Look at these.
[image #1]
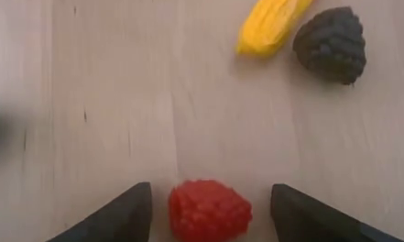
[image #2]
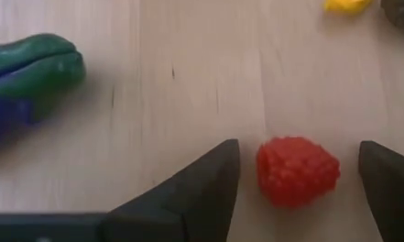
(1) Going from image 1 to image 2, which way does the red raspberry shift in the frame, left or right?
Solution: right
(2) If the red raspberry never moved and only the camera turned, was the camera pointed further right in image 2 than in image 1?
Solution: no
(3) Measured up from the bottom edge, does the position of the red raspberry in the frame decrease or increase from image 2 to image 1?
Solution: decrease
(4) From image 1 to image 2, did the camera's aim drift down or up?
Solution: down
